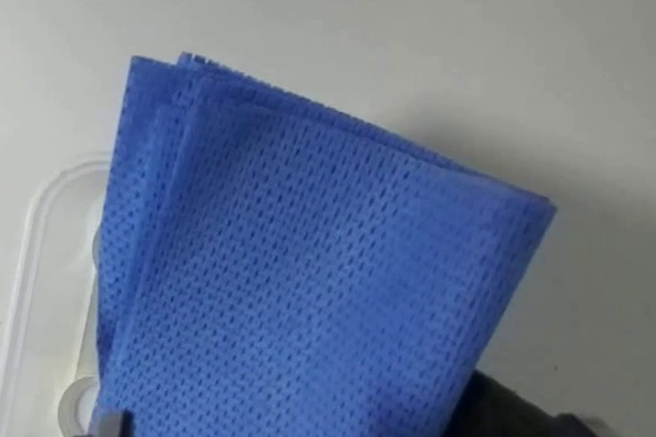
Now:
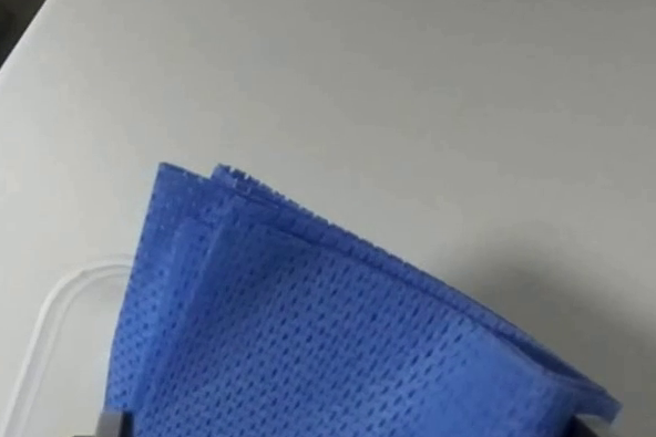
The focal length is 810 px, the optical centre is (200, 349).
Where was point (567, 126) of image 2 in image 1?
out of view
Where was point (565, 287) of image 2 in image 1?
[479, 139]
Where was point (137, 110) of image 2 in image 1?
[80, 16]
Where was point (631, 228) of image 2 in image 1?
[527, 81]
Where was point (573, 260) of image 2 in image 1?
[484, 115]
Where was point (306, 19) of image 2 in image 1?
out of view
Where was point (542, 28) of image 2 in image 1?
out of view
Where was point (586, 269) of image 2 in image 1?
[495, 121]
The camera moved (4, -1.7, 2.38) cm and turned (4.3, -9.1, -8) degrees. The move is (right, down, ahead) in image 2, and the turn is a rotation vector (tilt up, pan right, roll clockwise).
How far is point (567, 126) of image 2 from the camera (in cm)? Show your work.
Match in image 1: out of view, so can't triangulate
Depth ≈ 24.5 cm
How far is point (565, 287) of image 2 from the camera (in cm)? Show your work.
Match in image 1: (479, 139)
Lens distortion: small
With the camera's turn undone = (479, 139) rotated by (-4.3, 9.1, 8) degrees = (651, 242)
Shift in x = 651 - 565 = 86 px
Pixels from centre = 651 - 200 = 451 px
Depth = (focal length * move right - pixels from centre * move ahead) / shift = (810 * 4 - 451 * 2.38) / 86 = (3240 - 1073.38) / 86 = 2166.62 / 86 = 25.2 cm
